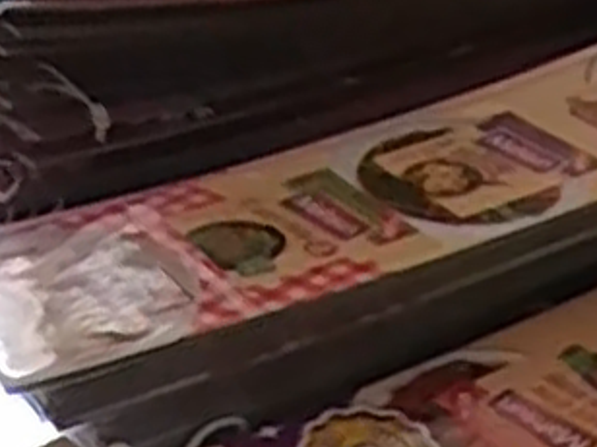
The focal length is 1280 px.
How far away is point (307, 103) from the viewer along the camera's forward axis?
2.553 feet

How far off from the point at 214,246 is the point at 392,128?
144mm

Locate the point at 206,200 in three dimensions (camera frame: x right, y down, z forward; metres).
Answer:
(-0.042, -0.011, 0.593)

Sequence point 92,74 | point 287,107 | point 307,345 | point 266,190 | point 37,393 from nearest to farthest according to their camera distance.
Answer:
point 37,393 < point 307,345 < point 266,190 < point 92,74 < point 287,107

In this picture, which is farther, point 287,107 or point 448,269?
point 287,107

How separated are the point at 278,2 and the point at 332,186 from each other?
148 mm

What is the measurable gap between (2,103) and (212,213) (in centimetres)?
16.8

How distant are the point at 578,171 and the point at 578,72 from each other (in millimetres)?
117

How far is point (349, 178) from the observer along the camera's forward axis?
0.619 m

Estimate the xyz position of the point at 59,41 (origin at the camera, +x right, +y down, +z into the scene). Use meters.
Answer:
(-0.119, -0.091, 0.647)

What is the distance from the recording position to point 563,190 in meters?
0.594

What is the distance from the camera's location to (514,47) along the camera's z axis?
841 mm

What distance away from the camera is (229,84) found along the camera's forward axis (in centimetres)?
73.7

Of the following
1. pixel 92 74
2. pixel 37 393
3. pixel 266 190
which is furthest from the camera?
pixel 92 74

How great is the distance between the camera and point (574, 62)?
71.7 cm

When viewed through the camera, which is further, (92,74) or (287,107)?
(287,107)

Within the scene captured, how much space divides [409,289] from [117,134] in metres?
0.227

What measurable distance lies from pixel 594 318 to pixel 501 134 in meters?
0.113

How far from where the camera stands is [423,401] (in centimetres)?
52.1

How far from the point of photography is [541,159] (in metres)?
0.616

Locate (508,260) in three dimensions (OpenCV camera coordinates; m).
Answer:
(0.095, 0.017, 0.576)

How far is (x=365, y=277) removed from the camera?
53.9cm
